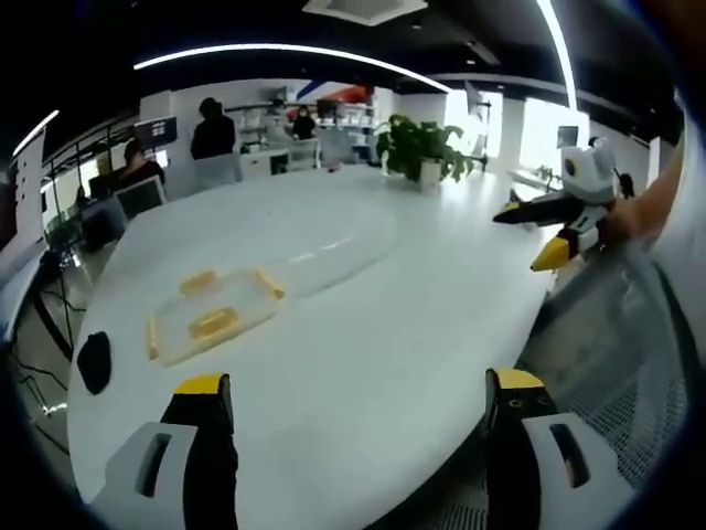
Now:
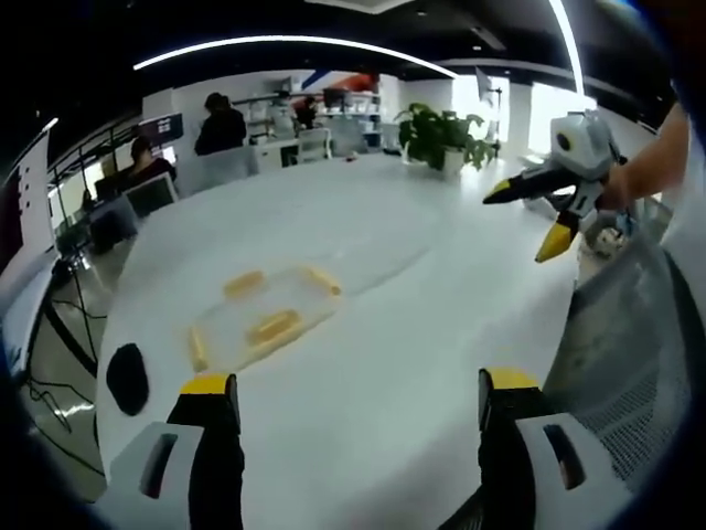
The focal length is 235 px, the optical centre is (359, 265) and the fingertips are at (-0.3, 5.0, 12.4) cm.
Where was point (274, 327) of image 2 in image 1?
[213, 323]
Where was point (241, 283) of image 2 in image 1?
[195, 282]
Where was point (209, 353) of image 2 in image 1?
[160, 343]
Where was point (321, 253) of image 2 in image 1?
[277, 258]
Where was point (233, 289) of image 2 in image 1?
[189, 287]
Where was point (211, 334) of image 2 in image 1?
[164, 326]
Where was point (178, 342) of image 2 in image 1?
[139, 332]
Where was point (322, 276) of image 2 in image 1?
[268, 280]
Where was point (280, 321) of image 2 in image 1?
[219, 318]
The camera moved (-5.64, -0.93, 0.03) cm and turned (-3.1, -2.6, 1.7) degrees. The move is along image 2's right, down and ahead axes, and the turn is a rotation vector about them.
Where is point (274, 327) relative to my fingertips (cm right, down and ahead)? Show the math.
Match in image 1: (213, 323)
Lens distortion: too large to triangulate
Depth by eye ≈ 21.7 cm
Right of the camera ≈ -8.4 cm
Down from the camera ≈ 6.1 cm
From the fingertips = (right, down, depth) − fingertips = (-8.4, 6.1, 21.7) − (-0.3, 5.0, 12.4) = (-8.1, 1.1, 9.3) cm
Between the fingers? no
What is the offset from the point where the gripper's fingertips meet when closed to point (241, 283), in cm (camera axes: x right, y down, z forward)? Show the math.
Match in image 1: (195, 282)
Lens distortion: too large to triangulate
Depth by eye ≈ 27.2 cm
Right of the camera ≈ -15.0 cm
Down from the camera ≈ 2.2 cm
From the fingertips = (right, down, depth) − fingertips = (-15.0, 2.2, 27.2) − (-0.3, 5.0, 12.4) = (-14.7, -2.8, 14.8) cm
Between the fingers? no
